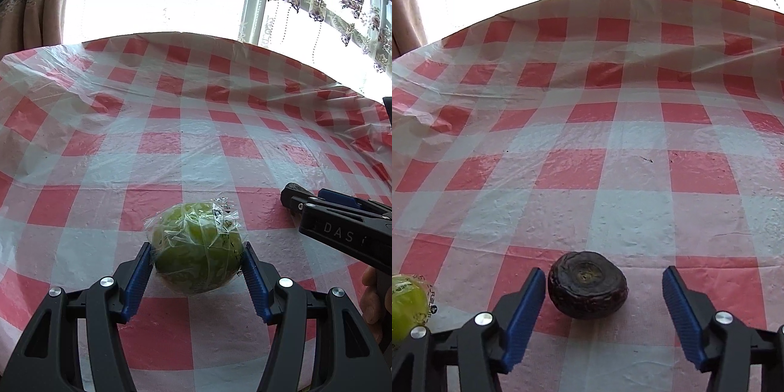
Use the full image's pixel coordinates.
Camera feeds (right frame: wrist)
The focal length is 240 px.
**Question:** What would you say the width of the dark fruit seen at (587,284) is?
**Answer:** 0.040m

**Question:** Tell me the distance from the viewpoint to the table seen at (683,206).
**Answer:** 0.167m

